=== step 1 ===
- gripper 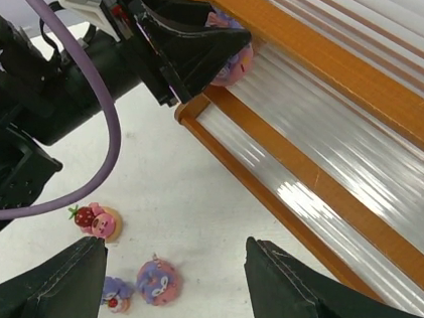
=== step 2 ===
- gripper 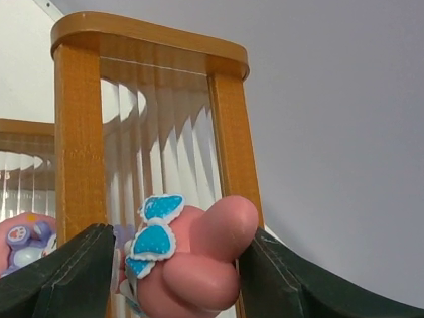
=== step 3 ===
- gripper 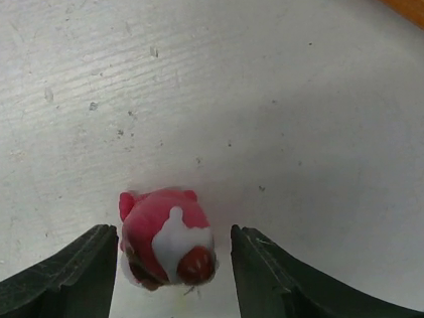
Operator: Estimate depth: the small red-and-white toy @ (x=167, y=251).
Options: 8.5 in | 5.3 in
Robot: 5.3 in
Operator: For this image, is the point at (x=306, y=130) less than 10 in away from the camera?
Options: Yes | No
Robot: Yes
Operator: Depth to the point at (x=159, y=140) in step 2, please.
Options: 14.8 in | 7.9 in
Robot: 7.9 in
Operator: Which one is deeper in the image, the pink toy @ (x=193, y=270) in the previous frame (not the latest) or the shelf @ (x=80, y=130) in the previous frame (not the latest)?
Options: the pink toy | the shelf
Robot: the shelf
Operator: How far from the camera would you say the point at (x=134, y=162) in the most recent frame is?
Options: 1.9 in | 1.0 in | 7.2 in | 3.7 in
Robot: 7.2 in
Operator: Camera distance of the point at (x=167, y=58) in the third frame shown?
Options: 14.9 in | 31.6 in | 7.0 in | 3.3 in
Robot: 7.0 in
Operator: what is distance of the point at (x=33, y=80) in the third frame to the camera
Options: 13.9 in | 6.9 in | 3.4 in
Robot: 6.9 in
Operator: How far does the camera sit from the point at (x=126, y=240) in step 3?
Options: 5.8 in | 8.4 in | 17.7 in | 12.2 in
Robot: 5.8 in
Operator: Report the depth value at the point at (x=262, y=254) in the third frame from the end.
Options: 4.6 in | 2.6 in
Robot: 4.6 in
